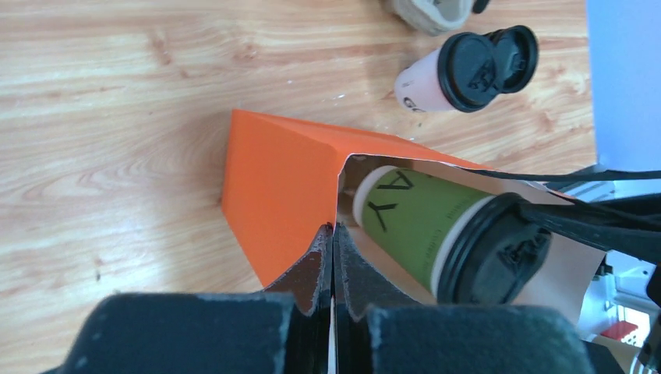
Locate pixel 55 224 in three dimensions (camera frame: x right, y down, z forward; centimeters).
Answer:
(-26.4, 3.3, 31.3)

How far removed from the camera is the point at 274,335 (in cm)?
3.1

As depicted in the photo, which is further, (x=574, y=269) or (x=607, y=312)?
(x=607, y=312)

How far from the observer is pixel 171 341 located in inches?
1.21

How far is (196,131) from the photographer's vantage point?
0.362 m

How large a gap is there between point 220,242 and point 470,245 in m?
0.284

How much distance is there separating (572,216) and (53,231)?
0.415 metres

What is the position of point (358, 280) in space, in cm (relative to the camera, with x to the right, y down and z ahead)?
(0.6, 2.3, 8.5)

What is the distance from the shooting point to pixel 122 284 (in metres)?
0.341

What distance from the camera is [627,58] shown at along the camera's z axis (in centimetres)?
66.8

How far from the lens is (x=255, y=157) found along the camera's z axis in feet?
0.866

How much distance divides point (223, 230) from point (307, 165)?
9.61 inches

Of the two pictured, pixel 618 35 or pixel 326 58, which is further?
pixel 618 35

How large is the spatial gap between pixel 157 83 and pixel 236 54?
0.090 meters

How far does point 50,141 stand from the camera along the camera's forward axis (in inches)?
12.11

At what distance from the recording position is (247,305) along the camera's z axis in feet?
0.108

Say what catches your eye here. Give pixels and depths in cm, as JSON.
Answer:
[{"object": "orange paper bag", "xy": [274, 178], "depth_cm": 21.9}, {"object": "whitish coffee cup", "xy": [421, 84], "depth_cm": 41.1}, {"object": "olive-green coffee cup", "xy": [425, 222], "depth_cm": 21.4}]

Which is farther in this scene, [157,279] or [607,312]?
[607,312]
